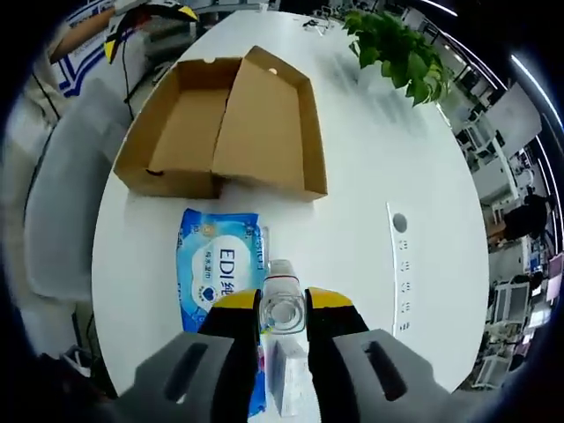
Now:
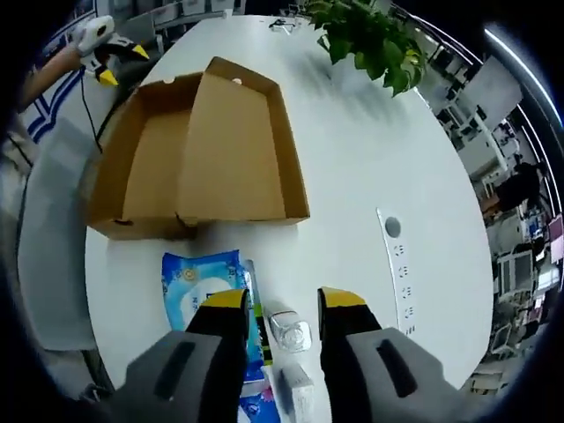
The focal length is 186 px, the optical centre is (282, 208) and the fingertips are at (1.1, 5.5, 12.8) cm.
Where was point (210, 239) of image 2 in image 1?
[232, 202]
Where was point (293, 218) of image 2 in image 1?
[312, 192]
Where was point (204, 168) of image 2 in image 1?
[239, 136]
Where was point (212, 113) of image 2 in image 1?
[250, 94]
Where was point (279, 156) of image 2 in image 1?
[304, 140]
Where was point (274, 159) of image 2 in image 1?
[299, 141]
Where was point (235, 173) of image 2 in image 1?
[266, 146]
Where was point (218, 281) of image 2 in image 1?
[234, 239]
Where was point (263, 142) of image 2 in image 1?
[291, 126]
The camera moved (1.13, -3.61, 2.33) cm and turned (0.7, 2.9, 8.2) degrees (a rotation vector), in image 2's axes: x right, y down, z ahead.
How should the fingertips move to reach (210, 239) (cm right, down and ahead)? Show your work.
Same point in image 1: (232, 202)
Lens distortion: small
With the camera's turn undone = (232, 202) rotated by (-0.7, -2.9, -8.2) degrees = (222, 212)
Disparity in y = 212 - 239 = -27 px
Pixels from centre = 212 - 208 = 4 px
Depth = (focal length * move down - pixels from centre * move ahead) / disparity = (186 * (-3.61) - 4 * 2.33) / (-27) = (-671.46 - 9.32) / (-27) = -680.78 / (-27) = 25.2 cm
Right of the camera ~ -10.5 cm
Down from the camera ~ 4.5 cm
From the fingertips = (right, down, depth) - fingertips = (-10.5, 4.5, 25.2) - (1.1, 5.5, 12.8) = (-11.6, -1.0, 12.4) cm
If I closed now, would that point be between the fingertips? no
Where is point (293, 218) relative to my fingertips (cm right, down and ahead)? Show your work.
Same point in image 1: (312, 192)
Lens distortion: small
With the camera's turn undone = (312, 192) rotated by (-0.7, -2.9, -8.2) degrees = (300, 191)
Disparity in y = 191 - 218 = -27 px
Pixels from centre = 191 - 208 = -17 px
Depth = (focal length * move down - pixels from centre * move ahead) / disparity = (186 * (-3.61) - (-17) * 2.33) / (-27) = (-671.46 - (-39.61)) / (-27) = -631.85 / (-27) = 23.4 cm
Right of the camera = (x - centre x) * depth / focal length = (293 - 282) * 23.4 / 186 = 1.4 cm
Down from the camera = (y - centre y) * depth / focal length = (218 - 208) * 23.4 / 186 = 1.3 cm
From the fingertips = (right, down, depth) - fingertips = (1.4, 1.3, 23.4) - (1.1, 5.5, 12.8) = (0.3, -4.2, 10.6) cm
If I closed now, would that point be between the fingertips? no
